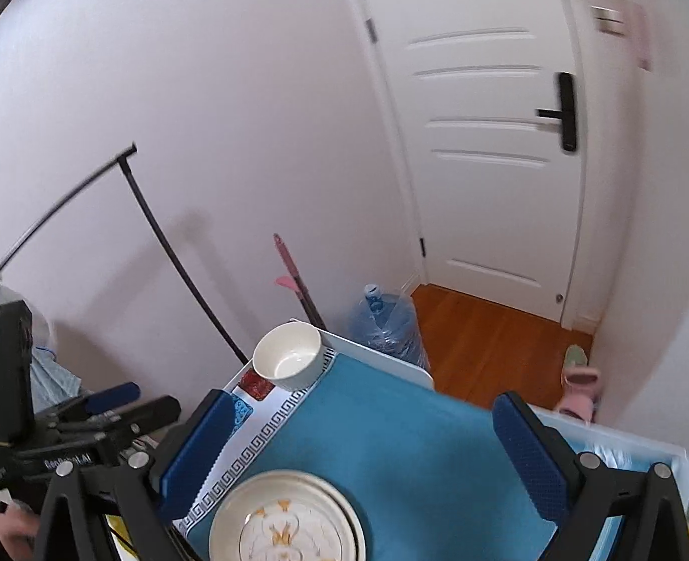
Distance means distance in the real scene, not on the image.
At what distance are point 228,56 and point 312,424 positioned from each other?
0.895 metres

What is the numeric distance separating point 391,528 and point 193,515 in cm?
26.0

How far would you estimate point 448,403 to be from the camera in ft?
1.083

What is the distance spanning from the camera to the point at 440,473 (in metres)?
0.269

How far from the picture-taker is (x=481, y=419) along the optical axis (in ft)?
0.984

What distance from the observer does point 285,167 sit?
0.884m

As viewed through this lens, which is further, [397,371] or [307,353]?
[307,353]

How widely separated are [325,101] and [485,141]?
56.1 centimetres

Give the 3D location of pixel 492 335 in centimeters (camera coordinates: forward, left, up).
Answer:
(121.1, -64.1, -23.0)

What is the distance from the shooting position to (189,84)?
1.964 feet

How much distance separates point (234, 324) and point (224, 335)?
0.200m

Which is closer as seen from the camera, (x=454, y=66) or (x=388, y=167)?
(x=454, y=66)

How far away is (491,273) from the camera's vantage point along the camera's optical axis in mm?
1242

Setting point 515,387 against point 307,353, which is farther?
point 515,387

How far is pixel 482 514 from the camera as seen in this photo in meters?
0.217

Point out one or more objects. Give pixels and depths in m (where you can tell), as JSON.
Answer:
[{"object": "white door", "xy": [501, 164], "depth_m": 0.927}, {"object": "blue water bottle", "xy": [386, 325]}, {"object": "pink-handled mop", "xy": [295, 279], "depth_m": 0.702}]

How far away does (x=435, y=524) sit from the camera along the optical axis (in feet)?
0.737

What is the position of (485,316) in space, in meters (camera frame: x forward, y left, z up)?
(1.307, -0.646, -0.160)
